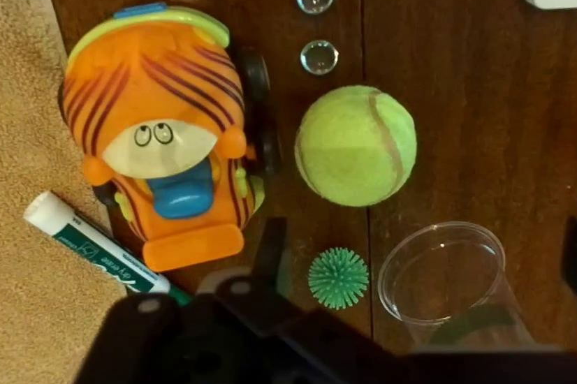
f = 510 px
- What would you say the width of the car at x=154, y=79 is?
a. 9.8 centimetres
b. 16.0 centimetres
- a. 9.8 centimetres
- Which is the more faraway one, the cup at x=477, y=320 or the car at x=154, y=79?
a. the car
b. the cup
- b. the cup
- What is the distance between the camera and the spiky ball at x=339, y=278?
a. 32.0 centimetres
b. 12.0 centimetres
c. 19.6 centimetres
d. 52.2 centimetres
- a. 32.0 centimetres
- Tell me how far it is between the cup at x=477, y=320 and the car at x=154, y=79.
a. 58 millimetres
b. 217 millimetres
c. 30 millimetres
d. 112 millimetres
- b. 217 millimetres
